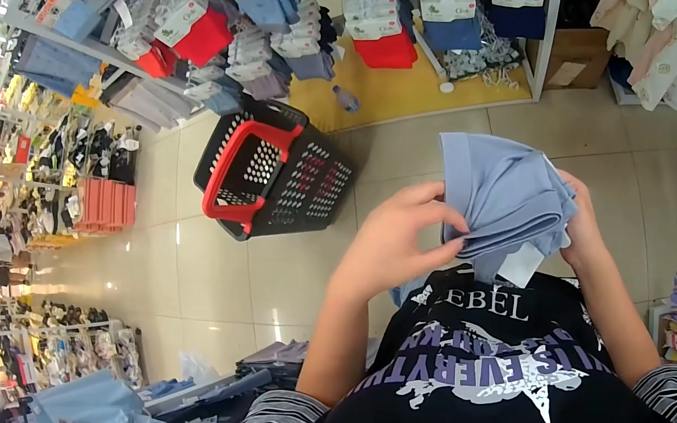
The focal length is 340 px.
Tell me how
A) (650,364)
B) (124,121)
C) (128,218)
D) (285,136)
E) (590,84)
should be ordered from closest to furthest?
(650,364), (285,136), (590,84), (128,218), (124,121)

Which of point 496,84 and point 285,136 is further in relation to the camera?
point 496,84

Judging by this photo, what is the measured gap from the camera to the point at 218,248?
178.9 centimetres

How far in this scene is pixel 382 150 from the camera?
1423mm

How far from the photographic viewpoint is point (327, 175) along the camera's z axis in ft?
3.98

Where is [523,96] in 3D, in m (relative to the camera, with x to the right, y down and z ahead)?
(0.731, -0.477, 1.169)

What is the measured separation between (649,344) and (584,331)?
101mm

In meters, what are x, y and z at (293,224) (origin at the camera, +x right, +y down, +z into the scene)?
(-0.157, 0.045, 1.179)

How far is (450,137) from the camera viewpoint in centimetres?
31.3

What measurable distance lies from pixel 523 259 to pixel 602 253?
0.288ft

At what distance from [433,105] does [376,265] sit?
119.8cm

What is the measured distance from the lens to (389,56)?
0.79 metres

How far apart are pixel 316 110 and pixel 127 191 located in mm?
1637

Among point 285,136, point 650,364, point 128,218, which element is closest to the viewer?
point 650,364

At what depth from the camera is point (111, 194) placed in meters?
2.05

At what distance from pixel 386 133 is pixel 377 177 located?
193 mm

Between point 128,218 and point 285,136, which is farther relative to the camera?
point 128,218

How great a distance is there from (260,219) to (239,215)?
92 millimetres

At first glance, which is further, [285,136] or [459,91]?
[459,91]

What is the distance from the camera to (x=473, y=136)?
315 mm

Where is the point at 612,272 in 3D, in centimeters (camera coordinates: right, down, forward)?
(27.6, 5.8, 25.7)

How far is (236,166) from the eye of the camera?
51.71 inches

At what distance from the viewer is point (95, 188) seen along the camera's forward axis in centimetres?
192.9
